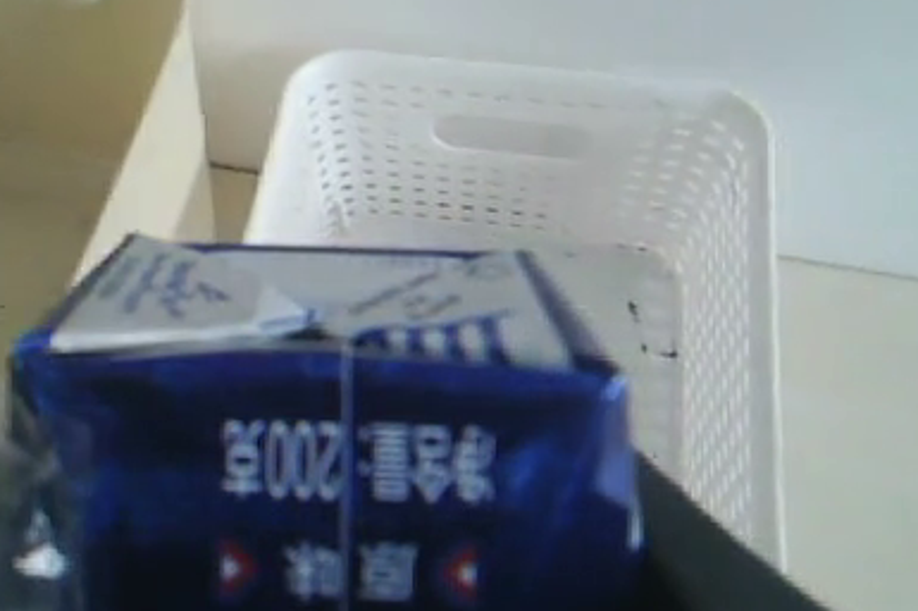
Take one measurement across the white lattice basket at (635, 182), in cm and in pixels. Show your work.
Real size ≈ 15.8 cm
Edges: (318, 60), (773, 339)
Size in the image = sqrt((773 - 318)^2 + (339 - 60)^2) = 534 px
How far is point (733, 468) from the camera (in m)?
0.309
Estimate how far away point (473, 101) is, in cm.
37.7
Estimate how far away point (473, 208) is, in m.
0.422
